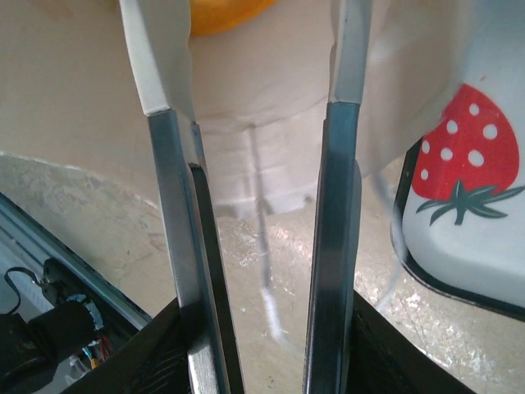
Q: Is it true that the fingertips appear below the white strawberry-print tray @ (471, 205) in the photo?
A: yes
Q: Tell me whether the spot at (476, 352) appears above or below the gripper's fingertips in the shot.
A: below
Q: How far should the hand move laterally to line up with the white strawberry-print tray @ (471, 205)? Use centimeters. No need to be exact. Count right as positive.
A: 13
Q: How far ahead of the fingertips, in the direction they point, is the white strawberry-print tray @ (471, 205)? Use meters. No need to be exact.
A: 0.10
